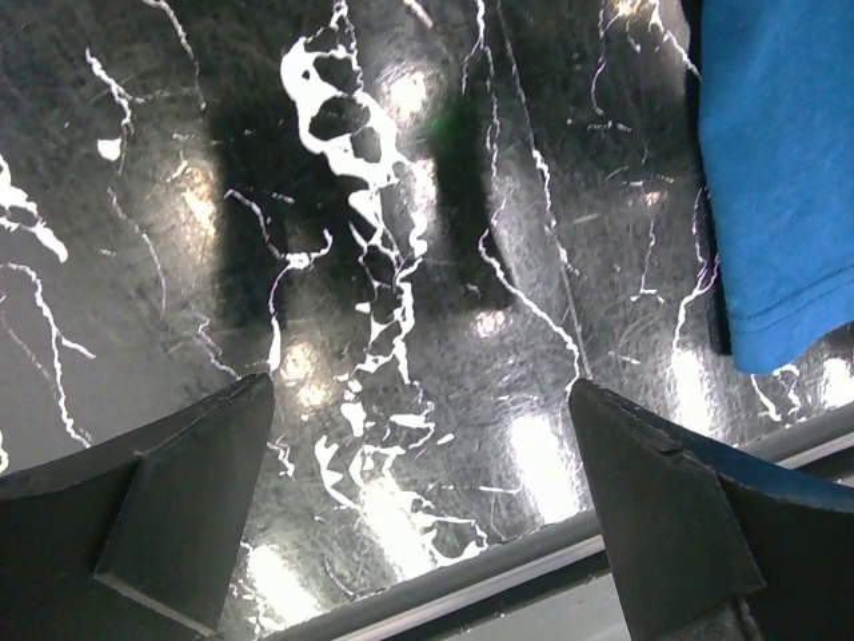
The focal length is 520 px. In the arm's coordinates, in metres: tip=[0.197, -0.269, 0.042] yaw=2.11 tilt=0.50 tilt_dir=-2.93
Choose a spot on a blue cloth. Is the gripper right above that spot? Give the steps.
Blue cloth: pixel (778, 56)
Spot straight below the gripper: (406, 346)
Error right in the picture ≈ 0.110 m
Error up in the picture ≈ 0.092 m
Picture right, in the arm's axes = (cos(yaw), sin(yaw)) = (cos(2.11), sin(2.11)) = (-0.513, 0.858)
Picture up, in the arm's axes = (-sin(yaw), cos(yaw)) = (-0.858, -0.513)
Move = error right × picture right + error up × picture up = 0.110 × (-0.513, 0.858) + 0.092 × (-0.858, -0.513) = (-0.135, 0.047) m
Target = tip + move = (0.197, -0.269) + (-0.135, 0.047) = (0.062, -0.222) m
Distance to move = √((-0.135)² + 0.047²) = 0.143 m
Lined up (within 0.02 m)? 0.143 ≥ 0.02, so no
